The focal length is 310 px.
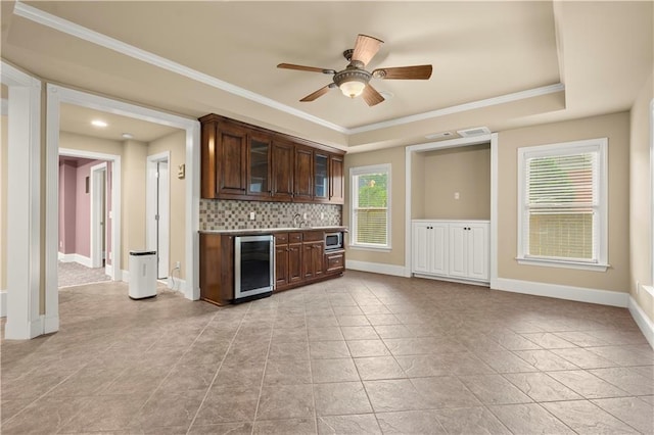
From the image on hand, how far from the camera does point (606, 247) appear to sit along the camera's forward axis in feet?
13.5

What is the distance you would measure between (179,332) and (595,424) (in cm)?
328

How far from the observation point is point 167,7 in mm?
2486

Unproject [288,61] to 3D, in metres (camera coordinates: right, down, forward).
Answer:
(-0.41, -1.68, 3.38)

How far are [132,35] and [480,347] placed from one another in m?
4.21

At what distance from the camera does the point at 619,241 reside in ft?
13.2

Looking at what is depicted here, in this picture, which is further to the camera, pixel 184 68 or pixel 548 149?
pixel 548 149

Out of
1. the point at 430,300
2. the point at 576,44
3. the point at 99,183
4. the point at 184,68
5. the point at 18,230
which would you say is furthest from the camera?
the point at 99,183

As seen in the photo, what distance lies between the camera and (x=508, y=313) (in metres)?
3.73

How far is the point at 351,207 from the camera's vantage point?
688 cm

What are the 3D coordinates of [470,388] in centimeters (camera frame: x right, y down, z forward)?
(96, 115, 211)

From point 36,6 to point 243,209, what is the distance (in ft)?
10.1

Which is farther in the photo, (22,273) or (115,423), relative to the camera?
(22,273)

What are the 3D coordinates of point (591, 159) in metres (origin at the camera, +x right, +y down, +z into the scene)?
(3.59, -0.78, 4.26)

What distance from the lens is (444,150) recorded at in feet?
19.8

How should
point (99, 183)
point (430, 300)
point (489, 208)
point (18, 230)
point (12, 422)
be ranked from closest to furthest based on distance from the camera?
point (12, 422) → point (18, 230) → point (430, 300) → point (489, 208) → point (99, 183)

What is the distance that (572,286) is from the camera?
14.3ft

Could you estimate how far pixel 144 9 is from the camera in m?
2.51

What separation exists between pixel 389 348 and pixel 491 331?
118cm

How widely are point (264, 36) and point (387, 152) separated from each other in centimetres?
386

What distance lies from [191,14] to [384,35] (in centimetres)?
166

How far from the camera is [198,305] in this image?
13.4 feet

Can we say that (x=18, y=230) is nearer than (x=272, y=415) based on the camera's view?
No
